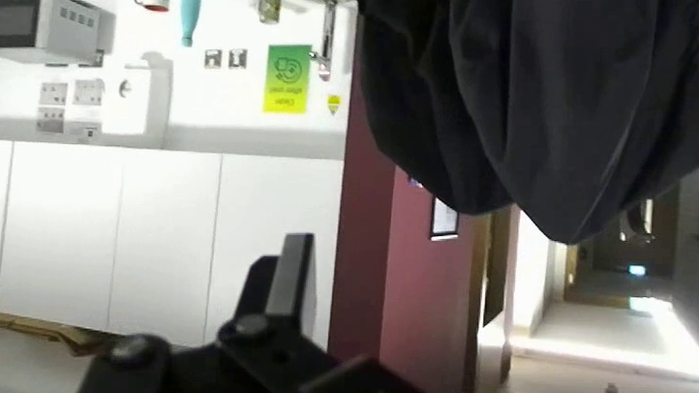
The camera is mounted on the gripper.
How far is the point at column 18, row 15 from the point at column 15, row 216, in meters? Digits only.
0.85
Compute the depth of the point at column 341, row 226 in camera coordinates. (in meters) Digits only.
1.99
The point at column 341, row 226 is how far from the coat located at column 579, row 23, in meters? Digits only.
1.70
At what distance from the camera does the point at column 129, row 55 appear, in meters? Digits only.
3.02
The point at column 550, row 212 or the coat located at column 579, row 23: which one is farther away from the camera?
point at column 550, row 212
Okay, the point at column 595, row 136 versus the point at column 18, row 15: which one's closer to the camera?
point at column 595, row 136
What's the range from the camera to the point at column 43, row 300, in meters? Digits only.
2.77
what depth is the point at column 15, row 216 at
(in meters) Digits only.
2.86
